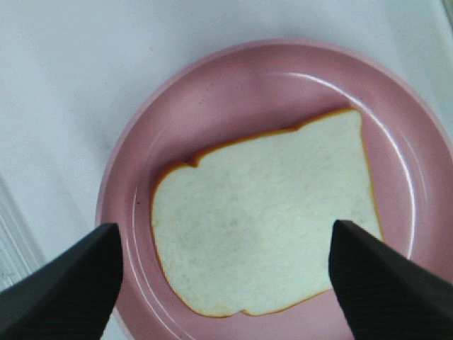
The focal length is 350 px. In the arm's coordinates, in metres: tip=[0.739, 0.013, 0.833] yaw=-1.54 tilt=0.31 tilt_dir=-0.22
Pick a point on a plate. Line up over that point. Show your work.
Plate: pixel (257, 86)
Where the gripper would land: (212, 201)
Error right in the image ≈ 0.027 m
Error up in the image ≈ 0.066 m
Image right, in the arm's axes = (cos(yaw), sin(yaw)) = (cos(-1.54), sin(-1.54)) = (0.031, -1.000)
Image up, in the arm's axes = (-sin(yaw), cos(yaw)) = (1.000, 0.031)
Move = error right * image right + error up * image up = 0.027 * (0.031, -1.000) + 0.066 * (1.000, 0.031) = (0.067, -0.025) m
Target = tip + move = (0.739, 0.013) + (0.067, -0.025) = (0.806, -0.012) m
Distance to move = sqrt(0.067^2 + (-0.025)^2) = 0.072 m
Lined up before the move (within 0.02 m)? 0.072 >= 0.02, so no
